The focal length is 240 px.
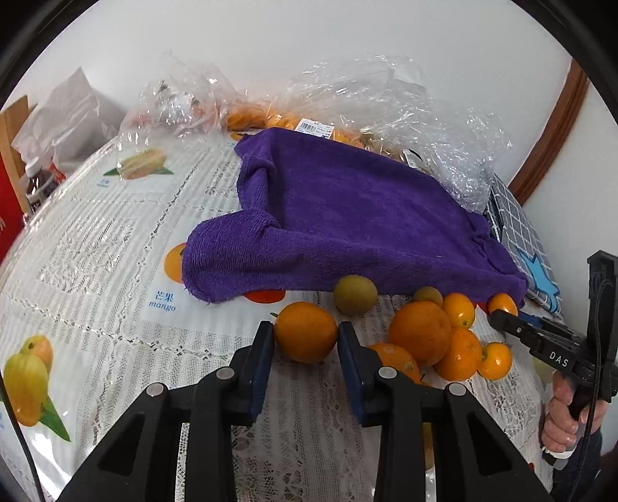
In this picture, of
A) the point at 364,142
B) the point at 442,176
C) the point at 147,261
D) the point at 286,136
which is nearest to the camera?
the point at 147,261

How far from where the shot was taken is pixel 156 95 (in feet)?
0.674

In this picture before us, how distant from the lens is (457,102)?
352mm

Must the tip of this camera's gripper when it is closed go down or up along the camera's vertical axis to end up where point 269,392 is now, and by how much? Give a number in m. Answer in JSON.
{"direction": "down", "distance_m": 0.029}

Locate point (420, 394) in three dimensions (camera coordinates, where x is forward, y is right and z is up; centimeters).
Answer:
(6.8, 4.0, -4.4)

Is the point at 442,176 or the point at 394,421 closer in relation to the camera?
the point at 394,421

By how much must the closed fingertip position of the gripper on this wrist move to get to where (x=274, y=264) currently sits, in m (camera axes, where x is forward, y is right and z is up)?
(0.004, -0.017, 0.037)

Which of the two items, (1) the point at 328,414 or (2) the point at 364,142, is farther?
(2) the point at 364,142

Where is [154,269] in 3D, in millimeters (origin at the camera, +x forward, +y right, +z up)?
(132, -98, -1)

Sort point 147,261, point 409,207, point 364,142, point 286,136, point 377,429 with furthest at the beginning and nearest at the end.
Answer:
point 364,142 → point 409,207 → point 286,136 → point 147,261 → point 377,429

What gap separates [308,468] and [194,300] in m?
0.110

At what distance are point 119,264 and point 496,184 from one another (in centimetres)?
63.3

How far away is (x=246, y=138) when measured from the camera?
280 millimetres

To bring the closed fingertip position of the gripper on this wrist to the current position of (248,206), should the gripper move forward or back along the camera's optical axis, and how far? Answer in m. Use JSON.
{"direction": "forward", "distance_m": 0.024}

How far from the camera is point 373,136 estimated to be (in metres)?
0.363

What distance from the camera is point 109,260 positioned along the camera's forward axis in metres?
0.124

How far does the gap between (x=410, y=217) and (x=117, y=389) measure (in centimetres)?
31.5

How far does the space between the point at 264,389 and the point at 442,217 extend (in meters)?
0.329

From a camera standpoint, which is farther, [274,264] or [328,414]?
[274,264]

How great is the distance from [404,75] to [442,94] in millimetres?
100

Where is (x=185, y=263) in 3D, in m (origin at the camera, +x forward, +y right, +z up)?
(0.122, -0.068, 0.003)

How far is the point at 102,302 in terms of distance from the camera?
4.16 inches

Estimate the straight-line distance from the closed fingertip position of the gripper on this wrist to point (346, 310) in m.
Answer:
0.031

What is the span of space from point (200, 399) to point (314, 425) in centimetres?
6.8

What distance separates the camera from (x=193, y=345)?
112 mm

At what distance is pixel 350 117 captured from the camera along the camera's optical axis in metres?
0.356

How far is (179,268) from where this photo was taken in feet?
0.451
